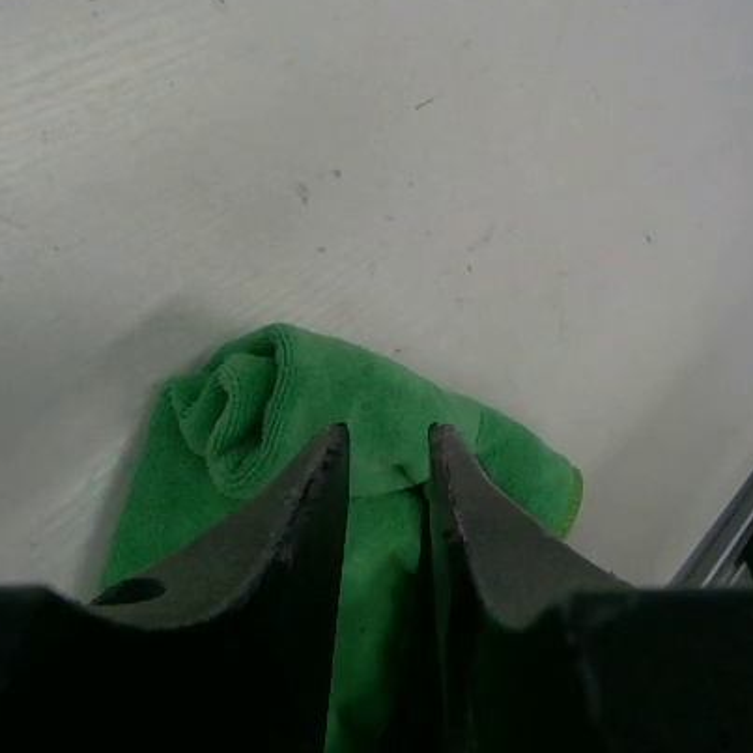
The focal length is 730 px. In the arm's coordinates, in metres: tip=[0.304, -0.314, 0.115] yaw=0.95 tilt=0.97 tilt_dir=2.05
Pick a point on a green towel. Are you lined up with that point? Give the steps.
Green towel: at (228, 425)
Going straight down, the gripper lands at: (244, 388)
Gap right in the picture ≈ -0.005 m
Gap up in the picture ≈ -0.011 m
Picture right, in the arm's axes = (cos(yaw), sin(yaw)) = (cos(0.95), sin(0.95)) = (0.582, 0.813)
Picture up, in the arm's axes = (-sin(yaw), cos(yaw)) = (-0.813, 0.582)
Move = gap right × picture right + gap up × picture up = -0.005 × (0.582, 0.813) + (-0.011) × (-0.813, 0.582) = (0.006, -0.010) m
New position = tip + move = (0.304, -0.314) + (0.006, -0.010) = (0.310, -0.324) m
Distance to move = √(0.006² + (-0.010)²) = 0.012 m
Lined up (within 0.02 m)? 0.012 < 0.02, so yes
